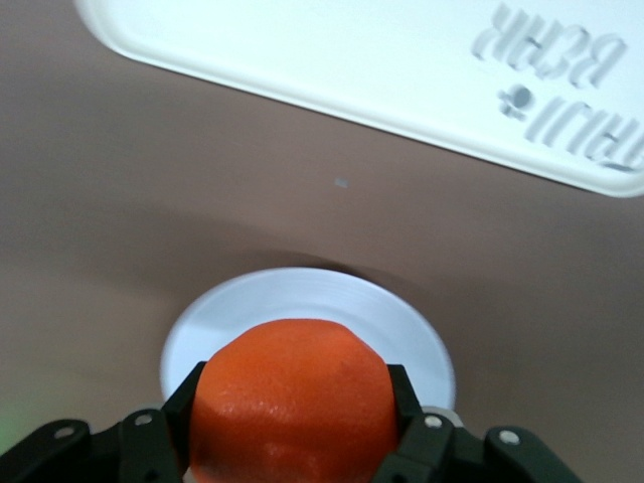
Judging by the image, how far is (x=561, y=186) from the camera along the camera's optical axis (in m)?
0.257

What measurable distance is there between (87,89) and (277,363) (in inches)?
9.36

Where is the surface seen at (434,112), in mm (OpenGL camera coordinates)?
(68, 84, -244)

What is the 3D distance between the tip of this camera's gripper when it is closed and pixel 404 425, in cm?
5.7

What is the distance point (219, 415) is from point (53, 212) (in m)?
0.255

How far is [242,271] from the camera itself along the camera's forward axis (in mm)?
296

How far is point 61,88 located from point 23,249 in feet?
0.430

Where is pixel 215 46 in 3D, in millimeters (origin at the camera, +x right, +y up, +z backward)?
(-67, 122, -237)

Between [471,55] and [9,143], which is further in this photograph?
[9,143]

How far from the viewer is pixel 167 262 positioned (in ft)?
0.975

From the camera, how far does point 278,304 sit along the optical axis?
28.0 cm

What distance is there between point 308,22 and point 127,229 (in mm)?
192

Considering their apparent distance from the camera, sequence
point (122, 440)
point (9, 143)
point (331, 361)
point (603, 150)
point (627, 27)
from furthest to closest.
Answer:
point (9, 143) → point (603, 150) → point (627, 27) → point (331, 361) → point (122, 440)

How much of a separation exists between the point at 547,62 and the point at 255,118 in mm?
182

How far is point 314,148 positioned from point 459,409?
0.808 ft

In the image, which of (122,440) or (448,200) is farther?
(448,200)

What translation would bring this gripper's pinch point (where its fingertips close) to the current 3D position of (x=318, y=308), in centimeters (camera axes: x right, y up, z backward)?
(0.6, 1.7, -11.6)

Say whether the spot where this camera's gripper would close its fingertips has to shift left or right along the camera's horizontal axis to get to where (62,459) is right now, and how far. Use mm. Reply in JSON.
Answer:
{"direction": "left", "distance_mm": 54}

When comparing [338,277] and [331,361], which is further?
[338,277]

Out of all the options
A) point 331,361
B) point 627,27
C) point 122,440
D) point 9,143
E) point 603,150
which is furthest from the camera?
point 9,143

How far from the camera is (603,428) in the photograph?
0.326 m

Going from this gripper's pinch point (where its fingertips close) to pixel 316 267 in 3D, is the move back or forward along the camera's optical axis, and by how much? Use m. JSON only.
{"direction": "forward", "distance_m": 0.126}

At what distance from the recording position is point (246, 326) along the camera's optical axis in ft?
0.950

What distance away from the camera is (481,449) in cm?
10.7

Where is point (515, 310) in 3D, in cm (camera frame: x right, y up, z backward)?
(14.4, -4.9, -29.2)

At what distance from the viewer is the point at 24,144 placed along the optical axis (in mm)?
270

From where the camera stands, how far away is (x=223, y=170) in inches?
10.56
